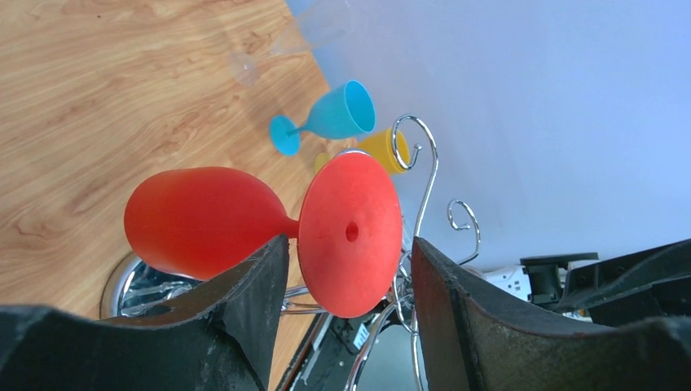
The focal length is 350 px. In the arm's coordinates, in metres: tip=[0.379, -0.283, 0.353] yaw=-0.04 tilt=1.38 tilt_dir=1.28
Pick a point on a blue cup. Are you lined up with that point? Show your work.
Blue cup: pixel (341, 118)
Where the gripper would land if lowered straight down: (335, 242)
Error right in the image ~ 0.234 m
Error up in the image ~ 0.268 m
Image right, in the arm's axes = (cos(yaw), sin(yaw)) = (cos(-0.04), sin(-0.04)) = (0.999, -0.040)
Image up, in the arm's axes = (-sin(yaw), cos(yaw)) = (0.040, 0.999)
Move = error right * image right + error up * image up = 0.234 * (0.999, -0.040) + 0.268 * (0.040, 0.999) = (0.244, 0.258) m
Target = tip + move = (0.379, -0.283) + (0.244, 0.258) = (0.623, -0.025) m
Distance to move = sqrt(0.244**2 + 0.258**2) = 0.355 m
Lined up (within 0.02 m)? 0.355 >= 0.02, so no
